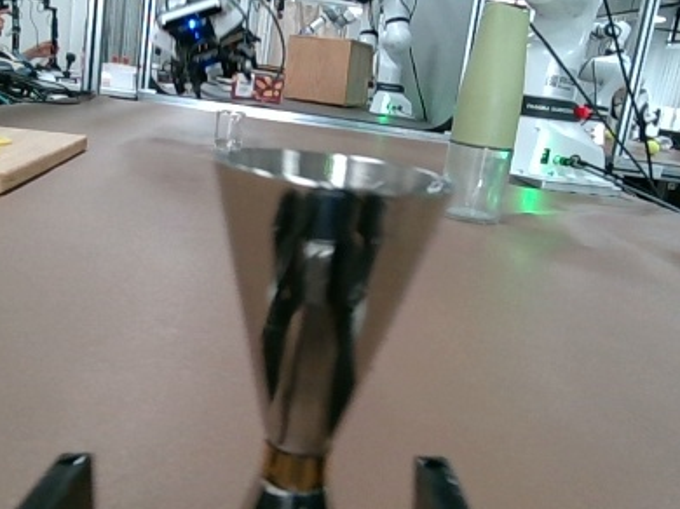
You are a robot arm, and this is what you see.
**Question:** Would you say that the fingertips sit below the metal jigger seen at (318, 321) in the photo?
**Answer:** Yes.

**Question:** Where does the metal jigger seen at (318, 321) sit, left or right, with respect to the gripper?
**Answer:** Easy: right.

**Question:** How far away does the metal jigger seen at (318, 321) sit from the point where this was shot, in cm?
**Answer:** Depth: 11.6 centimeters.

